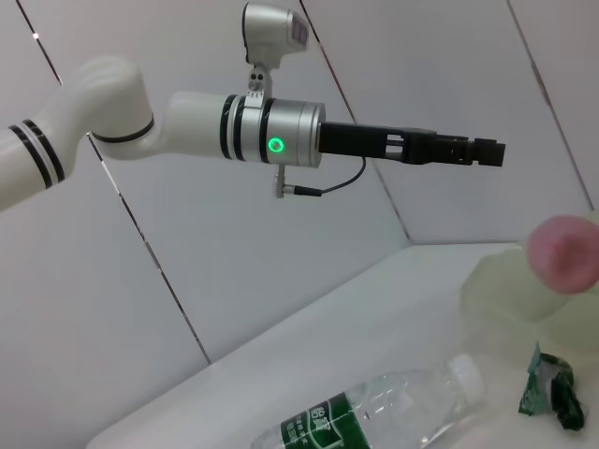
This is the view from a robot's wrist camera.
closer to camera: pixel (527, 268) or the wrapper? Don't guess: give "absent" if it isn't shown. the wrapper
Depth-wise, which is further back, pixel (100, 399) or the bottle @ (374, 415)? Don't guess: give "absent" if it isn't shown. pixel (100, 399)
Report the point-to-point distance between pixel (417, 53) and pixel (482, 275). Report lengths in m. 0.345 metres
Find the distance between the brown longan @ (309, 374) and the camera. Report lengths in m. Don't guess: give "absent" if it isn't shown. absent
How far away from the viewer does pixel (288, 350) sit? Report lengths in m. 0.770 metres
